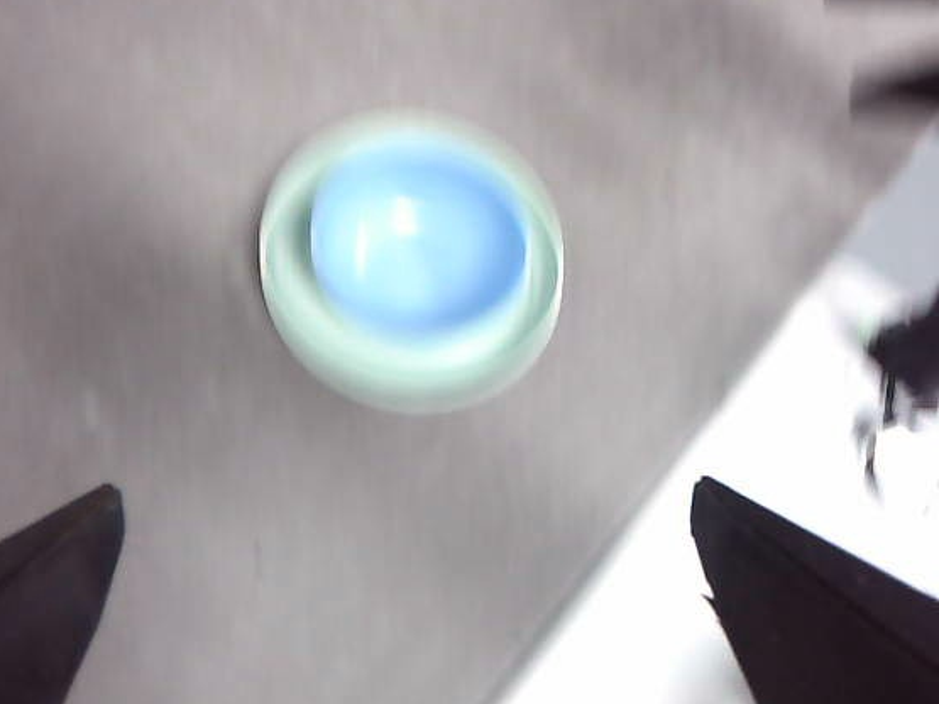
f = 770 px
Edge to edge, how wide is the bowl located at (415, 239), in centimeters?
20.4
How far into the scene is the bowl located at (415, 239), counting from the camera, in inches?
20.8
